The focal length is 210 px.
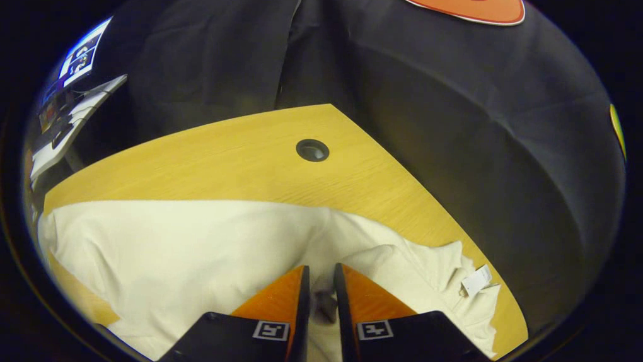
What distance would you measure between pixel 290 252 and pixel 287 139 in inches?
9.13

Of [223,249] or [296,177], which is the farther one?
[296,177]

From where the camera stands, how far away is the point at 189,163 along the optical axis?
268mm

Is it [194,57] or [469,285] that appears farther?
[194,57]

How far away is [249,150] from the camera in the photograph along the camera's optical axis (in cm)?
30.8

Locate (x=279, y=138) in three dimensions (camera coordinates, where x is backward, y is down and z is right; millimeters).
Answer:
(-342, -85, -74)

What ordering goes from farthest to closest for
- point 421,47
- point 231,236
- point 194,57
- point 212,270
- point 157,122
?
1. point 157,122
2. point 194,57
3. point 421,47
4. point 231,236
5. point 212,270

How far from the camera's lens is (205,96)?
1.773 feet

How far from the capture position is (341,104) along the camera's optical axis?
1.455 ft

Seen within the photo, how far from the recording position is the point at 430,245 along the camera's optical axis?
0.242 metres

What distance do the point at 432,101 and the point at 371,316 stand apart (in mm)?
324

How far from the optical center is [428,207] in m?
0.293

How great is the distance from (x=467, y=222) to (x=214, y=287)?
0.372m

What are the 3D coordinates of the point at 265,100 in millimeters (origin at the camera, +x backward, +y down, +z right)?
(-617, -311, -193)

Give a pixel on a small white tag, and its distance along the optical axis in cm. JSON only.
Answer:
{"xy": [476, 280], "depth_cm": 19.1}

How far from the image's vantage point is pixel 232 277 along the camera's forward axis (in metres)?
0.149

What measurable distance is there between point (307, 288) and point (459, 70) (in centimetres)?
34.7

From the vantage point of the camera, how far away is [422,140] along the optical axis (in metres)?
0.305
